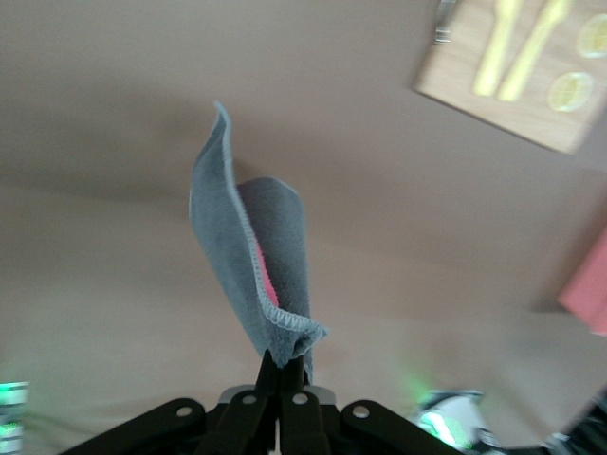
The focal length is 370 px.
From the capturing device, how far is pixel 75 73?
39.2 cm

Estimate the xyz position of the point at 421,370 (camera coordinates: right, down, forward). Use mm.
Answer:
(273, 329, 869)

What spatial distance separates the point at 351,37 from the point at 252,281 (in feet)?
1.311

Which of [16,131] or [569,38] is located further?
[569,38]

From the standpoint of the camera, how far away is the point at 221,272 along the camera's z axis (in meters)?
0.178

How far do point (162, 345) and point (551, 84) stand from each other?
29.11 inches

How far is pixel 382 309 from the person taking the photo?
2.360 feet

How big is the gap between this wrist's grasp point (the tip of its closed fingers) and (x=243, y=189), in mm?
91

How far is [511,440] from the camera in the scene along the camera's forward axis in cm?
125.5

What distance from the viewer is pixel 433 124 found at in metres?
0.548

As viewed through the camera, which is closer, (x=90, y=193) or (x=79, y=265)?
(x=90, y=193)

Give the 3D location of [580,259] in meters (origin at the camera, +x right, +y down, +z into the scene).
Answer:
(0.627, 0.063, 0.831)

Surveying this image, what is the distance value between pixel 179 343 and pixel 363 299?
33.5 centimetres

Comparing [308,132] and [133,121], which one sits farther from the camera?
[308,132]

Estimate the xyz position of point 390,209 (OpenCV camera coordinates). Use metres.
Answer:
(0.137, -0.036, 0.603)

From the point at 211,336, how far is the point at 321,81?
1.464ft

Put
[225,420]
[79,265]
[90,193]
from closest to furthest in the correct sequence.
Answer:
[225,420] → [90,193] → [79,265]

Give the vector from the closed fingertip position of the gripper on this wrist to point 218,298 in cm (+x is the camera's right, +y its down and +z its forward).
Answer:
(-13.2, 4.5, 43.0)

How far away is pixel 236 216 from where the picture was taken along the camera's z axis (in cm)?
17.1

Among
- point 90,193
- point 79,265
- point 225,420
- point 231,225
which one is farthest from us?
point 79,265

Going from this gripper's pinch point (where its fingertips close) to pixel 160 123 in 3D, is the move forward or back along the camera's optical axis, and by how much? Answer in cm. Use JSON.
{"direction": "forward", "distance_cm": 27.7}

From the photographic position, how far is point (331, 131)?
1.666ft

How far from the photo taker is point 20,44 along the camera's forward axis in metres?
0.368

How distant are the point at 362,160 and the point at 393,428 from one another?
47.5 cm

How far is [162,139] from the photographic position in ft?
1.481

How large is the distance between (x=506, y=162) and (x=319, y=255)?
35.6cm

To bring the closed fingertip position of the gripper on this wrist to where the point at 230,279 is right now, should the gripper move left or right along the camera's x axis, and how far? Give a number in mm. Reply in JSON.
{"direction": "left", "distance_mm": 25}
